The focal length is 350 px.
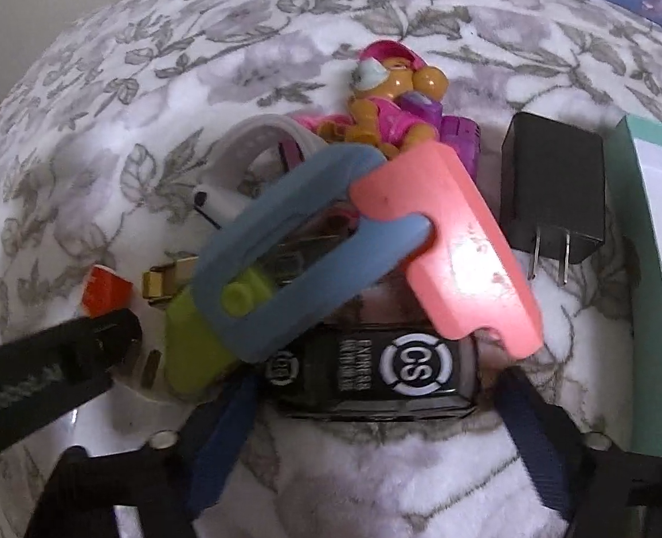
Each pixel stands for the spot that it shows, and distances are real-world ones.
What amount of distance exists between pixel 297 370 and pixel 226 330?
24 mm

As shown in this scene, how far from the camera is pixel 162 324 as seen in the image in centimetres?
13.9

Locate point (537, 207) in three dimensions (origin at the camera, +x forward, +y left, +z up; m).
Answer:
(0.105, -0.070, 0.022)

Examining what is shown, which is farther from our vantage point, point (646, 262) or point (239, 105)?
point (239, 105)

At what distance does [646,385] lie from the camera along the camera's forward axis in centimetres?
8.5

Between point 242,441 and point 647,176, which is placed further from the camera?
point 647,176

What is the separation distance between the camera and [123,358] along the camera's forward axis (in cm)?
13.6

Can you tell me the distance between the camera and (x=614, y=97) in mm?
149

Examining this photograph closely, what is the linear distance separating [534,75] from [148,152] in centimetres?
23.3

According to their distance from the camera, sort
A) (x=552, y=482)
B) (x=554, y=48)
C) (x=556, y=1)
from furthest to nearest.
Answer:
1. (x=556, y=1)
2. (x=554, y=48)
3. (x=552, y=482)

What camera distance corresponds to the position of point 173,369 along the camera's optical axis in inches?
4.23

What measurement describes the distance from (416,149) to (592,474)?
0.298 feet

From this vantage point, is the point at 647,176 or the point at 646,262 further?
the point at 647,176

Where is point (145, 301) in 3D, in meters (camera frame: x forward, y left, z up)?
(0.145, 0.085, -0.014)

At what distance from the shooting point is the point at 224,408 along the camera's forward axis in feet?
0.292

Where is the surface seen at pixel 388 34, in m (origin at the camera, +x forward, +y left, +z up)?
(0.187, -0.032, 0.150)

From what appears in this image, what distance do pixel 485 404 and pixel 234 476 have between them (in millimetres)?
95

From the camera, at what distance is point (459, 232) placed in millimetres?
88

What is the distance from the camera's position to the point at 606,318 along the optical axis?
0.109 metres

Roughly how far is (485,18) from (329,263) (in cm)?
21.8

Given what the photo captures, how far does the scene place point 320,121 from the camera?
0.139 m

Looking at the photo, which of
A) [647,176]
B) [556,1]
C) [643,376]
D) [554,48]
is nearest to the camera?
[643,376]

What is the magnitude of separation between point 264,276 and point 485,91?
5.97 inches
